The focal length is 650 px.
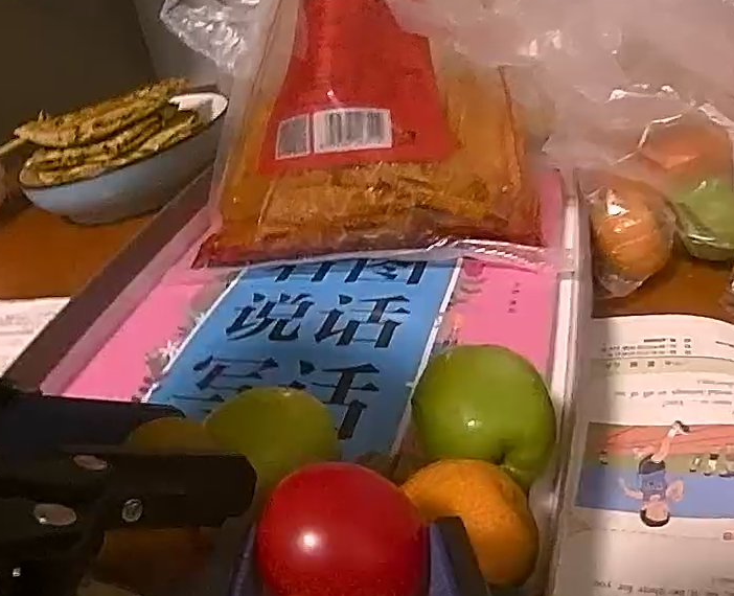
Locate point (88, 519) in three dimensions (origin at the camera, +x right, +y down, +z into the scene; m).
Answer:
(-0.048, 0.037, 0.098)

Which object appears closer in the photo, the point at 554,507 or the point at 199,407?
the point at 554,507

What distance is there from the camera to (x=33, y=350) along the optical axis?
0.846 ft

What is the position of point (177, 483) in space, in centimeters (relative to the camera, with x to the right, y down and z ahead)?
(-4.0, 3.9, 12.8)

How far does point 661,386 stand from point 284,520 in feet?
0.570

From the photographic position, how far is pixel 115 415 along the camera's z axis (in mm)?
155

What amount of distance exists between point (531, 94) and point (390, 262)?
112 millimetres

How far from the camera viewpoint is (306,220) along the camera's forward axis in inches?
12.33

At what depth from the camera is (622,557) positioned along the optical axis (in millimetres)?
172

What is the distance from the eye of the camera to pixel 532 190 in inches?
12.05

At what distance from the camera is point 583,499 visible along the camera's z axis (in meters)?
0.194

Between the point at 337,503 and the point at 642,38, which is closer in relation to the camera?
the point at 337,503

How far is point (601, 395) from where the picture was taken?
23.2 cm

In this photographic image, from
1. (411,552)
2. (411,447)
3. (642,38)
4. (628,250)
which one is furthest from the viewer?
(628,250)

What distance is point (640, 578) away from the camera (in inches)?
6.46

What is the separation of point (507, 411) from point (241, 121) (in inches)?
10.18

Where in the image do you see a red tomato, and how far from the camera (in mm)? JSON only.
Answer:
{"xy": [342, 545], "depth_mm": 102}

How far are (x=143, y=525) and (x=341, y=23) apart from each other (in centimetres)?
26.9
